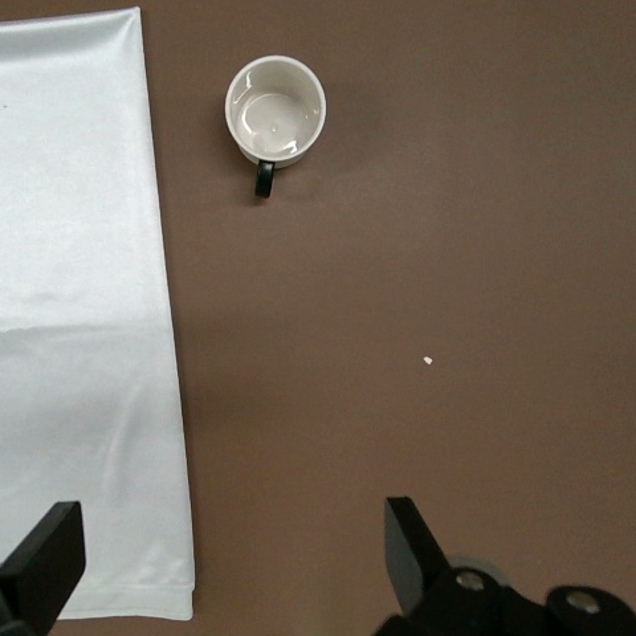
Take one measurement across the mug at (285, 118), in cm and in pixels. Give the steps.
Physical size ≈ 10.1 cm
Endpoints: (235, 140), (324, 102)
Size in the image = √((324 − 235)² + (140 − 102)²) = 97 px
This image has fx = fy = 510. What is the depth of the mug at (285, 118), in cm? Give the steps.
Depth = focal length × physical size ÷ size in the image = 510 × 10.1 ÷ 97 = 53.1 cm
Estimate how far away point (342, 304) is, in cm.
59.8
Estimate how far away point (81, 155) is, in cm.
57.0
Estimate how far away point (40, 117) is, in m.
0.563
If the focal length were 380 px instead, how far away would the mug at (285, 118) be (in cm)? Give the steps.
Depth = focal length × physical size ÷ size in the image = 380 × 10.1 ÷ 97 = 39.6 cm
